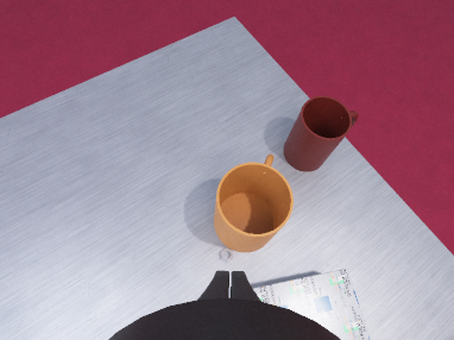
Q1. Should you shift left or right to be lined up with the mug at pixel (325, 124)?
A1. The mug at pixel (325, 124)? right.

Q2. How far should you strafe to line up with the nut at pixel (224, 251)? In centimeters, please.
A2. My estimate is 1.4 centimeters to the left.

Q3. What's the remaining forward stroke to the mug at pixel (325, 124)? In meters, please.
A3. 0.362 meters from the fingertips.

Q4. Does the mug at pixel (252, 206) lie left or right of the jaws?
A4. The mug at pixel (252, 206)? right.

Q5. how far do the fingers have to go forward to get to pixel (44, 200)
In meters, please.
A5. I'd say 0.305 meters.

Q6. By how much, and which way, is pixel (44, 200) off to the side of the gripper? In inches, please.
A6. It's 10.8 inches to the left.

